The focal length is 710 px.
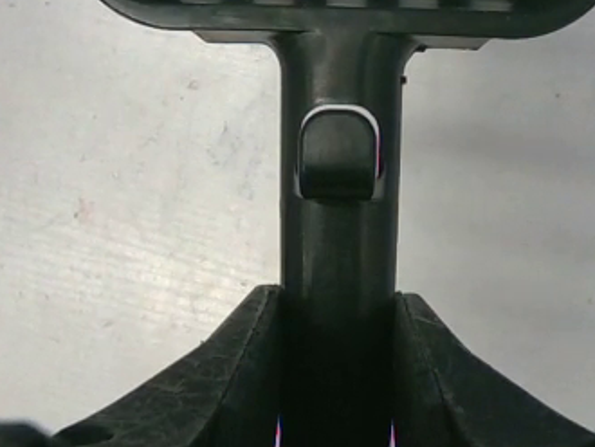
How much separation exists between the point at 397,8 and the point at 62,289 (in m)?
0.261

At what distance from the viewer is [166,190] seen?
0.326 meters

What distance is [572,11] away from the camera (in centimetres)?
11.8

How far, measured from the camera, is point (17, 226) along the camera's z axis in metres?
0.339

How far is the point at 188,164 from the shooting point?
32.3 cm

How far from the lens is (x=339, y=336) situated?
129mm

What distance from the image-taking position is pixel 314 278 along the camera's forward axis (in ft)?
0.421

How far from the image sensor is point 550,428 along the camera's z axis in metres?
0.076

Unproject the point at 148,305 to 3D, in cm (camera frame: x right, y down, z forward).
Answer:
(-6.8, 3.8, 33.4)

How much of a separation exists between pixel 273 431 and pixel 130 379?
23.2 cm

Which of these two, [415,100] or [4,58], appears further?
[4,58]

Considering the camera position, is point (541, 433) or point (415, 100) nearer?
point (541, 433)

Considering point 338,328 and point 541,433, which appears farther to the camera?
point 338,328

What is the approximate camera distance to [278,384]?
5.16 inches

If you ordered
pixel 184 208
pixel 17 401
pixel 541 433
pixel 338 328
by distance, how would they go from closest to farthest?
pixel 541 433, pixel 338 328, pixel 184 208, pixel 17 401

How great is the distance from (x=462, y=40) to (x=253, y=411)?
7.3cm

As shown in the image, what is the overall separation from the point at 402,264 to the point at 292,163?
19.6cm

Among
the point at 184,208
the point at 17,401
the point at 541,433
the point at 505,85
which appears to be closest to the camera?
the point at 541,433

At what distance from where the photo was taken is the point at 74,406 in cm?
34.6

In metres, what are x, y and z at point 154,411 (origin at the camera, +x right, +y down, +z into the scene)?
(-0.017, 0.022, 0.084)

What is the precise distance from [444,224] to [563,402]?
9.7cm

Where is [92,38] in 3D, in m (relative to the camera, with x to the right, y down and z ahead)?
(-0.091, -0.082, 0.322)

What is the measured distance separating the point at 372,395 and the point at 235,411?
0.050 m
